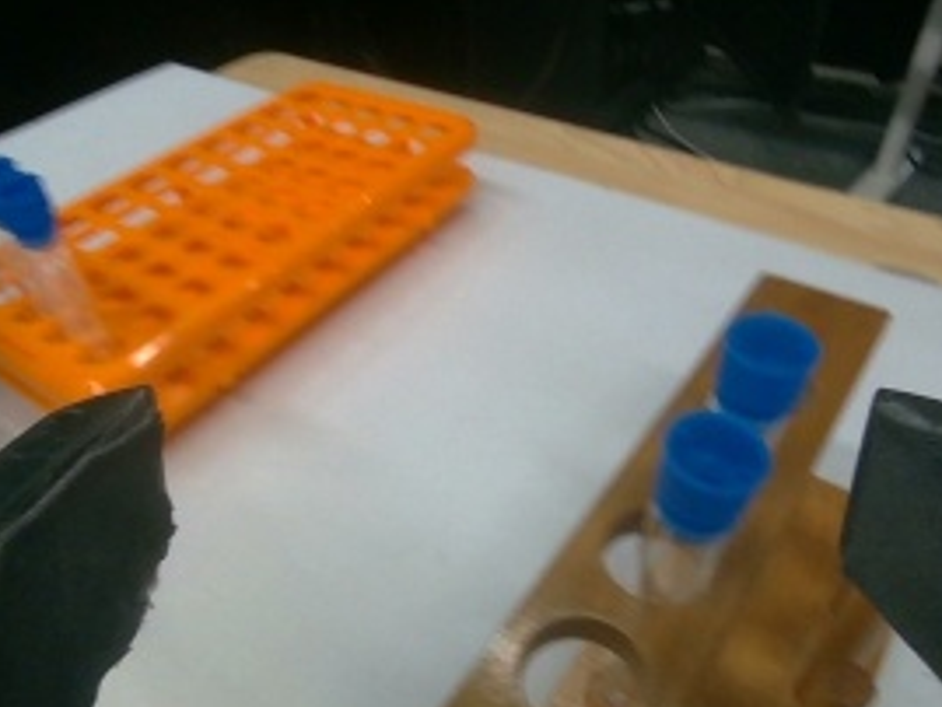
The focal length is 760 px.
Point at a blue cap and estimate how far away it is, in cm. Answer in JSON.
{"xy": [719, 460], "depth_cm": 12.0}
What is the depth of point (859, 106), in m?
1.82
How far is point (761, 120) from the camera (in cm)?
180.8
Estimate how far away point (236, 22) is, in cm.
150.0
